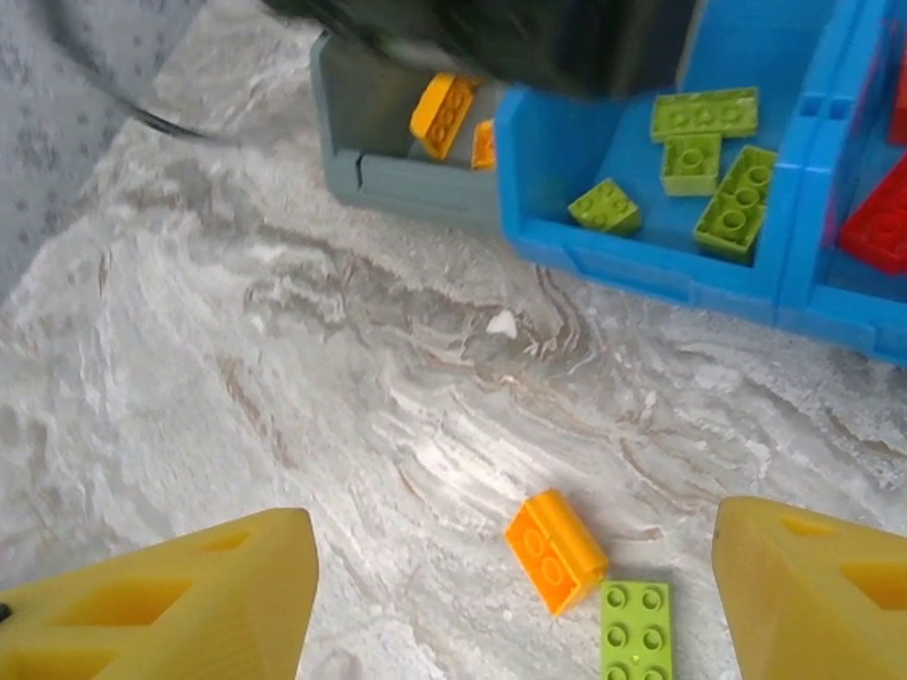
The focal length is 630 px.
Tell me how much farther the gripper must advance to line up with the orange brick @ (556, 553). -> 149 millimetres.
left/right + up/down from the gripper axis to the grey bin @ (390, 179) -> 76 millimetres left and 37 millimetres down.
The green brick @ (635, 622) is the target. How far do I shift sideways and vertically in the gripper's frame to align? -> 58 millimetres right and 183 millimetres down.
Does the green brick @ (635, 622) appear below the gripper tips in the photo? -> Yes.
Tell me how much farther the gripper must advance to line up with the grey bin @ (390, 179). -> 340 millimetres.
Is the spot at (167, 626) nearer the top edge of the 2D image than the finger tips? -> No.
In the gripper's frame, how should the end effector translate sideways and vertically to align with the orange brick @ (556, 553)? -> 23 millimetres right and 169 millimetres down.
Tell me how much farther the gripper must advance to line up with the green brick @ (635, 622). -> 123 millimetres.
